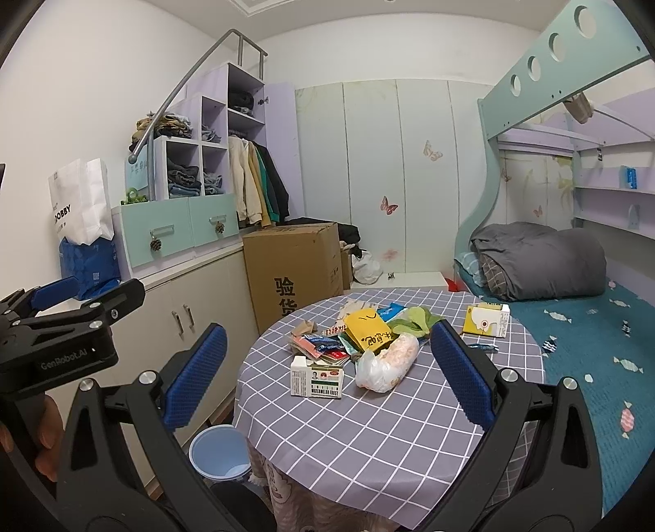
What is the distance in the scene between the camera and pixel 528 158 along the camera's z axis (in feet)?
4.476

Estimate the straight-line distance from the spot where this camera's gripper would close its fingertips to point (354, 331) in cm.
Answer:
31.9

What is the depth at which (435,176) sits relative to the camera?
1.621 m

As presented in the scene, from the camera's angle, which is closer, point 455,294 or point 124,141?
point 455,294

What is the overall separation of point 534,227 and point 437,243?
75.5cm

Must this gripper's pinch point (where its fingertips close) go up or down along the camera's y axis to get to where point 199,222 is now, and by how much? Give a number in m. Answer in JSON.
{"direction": "up", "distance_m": 0.177}

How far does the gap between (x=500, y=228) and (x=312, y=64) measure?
187.6cm

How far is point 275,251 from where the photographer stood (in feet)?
4.057

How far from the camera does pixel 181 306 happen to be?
34.55 inches

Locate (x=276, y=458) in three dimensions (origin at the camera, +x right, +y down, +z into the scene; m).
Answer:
(-0.062, 0.248, 0.223)

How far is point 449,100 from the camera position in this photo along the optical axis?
145.5 cm

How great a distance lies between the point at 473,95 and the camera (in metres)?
1.391

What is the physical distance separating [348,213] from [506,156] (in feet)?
4.273

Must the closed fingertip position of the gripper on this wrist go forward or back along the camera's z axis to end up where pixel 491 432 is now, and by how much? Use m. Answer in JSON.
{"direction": "back", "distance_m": 0.087}

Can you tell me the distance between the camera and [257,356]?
0.439m

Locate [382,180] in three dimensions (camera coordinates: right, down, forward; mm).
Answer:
(387, -505, 1723)

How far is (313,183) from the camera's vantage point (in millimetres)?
1842

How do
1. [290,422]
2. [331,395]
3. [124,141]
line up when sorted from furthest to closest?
[124,141] > [331,395] > [290,422]

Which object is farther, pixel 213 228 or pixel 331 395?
pixel 213 228

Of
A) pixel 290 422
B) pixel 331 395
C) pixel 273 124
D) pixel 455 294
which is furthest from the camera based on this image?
pixel 273 124

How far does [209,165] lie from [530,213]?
89.57 inches

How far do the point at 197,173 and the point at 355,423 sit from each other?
1261 millimetres

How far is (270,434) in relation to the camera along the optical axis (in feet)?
0.842

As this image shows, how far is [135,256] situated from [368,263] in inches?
53.39

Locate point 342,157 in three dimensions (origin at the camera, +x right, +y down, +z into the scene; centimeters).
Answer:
(10.1, -68.6, 175.0)

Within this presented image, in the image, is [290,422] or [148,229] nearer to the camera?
[290,422]

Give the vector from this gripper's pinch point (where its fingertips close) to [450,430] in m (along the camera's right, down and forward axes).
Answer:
(0.150, 0.184, 0.098)
